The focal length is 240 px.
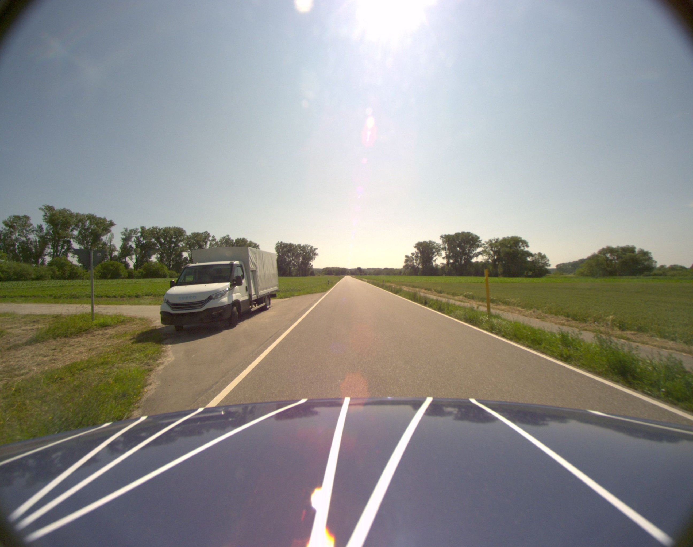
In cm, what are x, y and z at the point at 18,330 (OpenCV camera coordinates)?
(-1166, 193, 862)

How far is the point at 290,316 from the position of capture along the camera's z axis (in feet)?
33.0

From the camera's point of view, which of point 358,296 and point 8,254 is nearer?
point 358,296

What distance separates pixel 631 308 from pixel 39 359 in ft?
78.9

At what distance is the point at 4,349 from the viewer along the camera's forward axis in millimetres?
6592

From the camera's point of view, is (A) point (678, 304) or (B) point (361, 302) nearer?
(B) point (361, 302)

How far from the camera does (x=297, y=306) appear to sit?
524 inches

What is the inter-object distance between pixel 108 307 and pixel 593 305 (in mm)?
29284

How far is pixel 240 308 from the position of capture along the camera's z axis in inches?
330

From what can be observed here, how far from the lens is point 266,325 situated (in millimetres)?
8458

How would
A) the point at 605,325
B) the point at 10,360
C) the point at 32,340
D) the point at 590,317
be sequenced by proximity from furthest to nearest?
the point at 590,317
the point at 605,325
the point at 32,340
the point at 10,360

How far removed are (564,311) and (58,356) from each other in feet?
60.3

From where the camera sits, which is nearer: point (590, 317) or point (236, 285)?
point (236, 285)

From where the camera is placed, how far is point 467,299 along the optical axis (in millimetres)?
19228

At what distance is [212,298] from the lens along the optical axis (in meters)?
7.15

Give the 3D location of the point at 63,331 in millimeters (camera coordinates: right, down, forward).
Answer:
(-8667, 1679, 7413)

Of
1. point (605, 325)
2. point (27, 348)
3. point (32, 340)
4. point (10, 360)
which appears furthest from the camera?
point (605, 325)

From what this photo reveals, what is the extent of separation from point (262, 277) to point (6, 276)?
9810 centimetres

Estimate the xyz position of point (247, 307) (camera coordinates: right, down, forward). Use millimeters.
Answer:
(-3706, 1128, 8953)

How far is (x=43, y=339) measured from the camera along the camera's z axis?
683cm

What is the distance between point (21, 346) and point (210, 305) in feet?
17.2

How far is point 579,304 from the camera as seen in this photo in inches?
569

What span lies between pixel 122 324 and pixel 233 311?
4.92 metres
